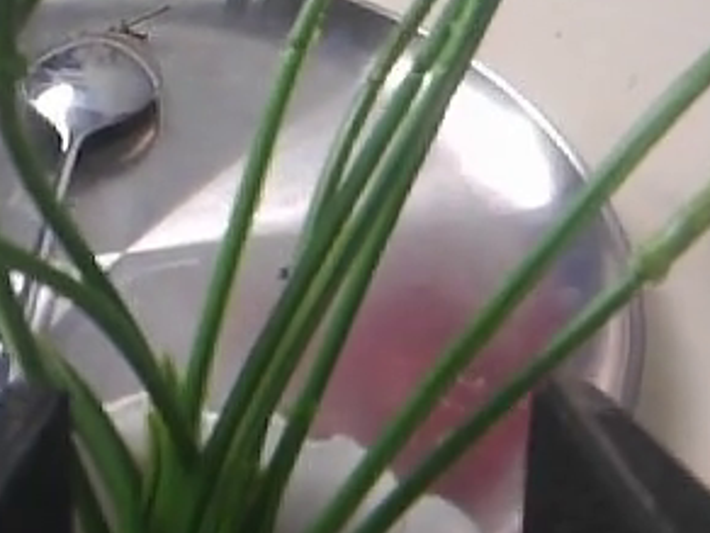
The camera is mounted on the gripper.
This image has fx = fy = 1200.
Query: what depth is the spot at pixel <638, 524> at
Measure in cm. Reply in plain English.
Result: Along the camera's viewing axis, the spot at pixel <638, 524> is 9.3 cm out.
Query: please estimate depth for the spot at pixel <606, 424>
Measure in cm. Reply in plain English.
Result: The camera's distance to the spot at pixel <606, 424> comes out to 10.9 cm.
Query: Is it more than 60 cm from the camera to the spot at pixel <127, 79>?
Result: no
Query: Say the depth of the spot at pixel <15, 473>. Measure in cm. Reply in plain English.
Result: The range from the camera to the spot at pixel <15, 473> is 9.7 cm.
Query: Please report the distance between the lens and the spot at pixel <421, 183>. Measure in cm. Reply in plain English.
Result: The spot at pixel <421, 183> lies at roughly 33.9 cm from the camera.
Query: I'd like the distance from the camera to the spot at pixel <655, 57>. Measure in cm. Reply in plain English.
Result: The camera's distance to the spot at pixel <655, 57> comes out to 41.7 cm.
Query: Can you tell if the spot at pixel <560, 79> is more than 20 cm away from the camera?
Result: yes
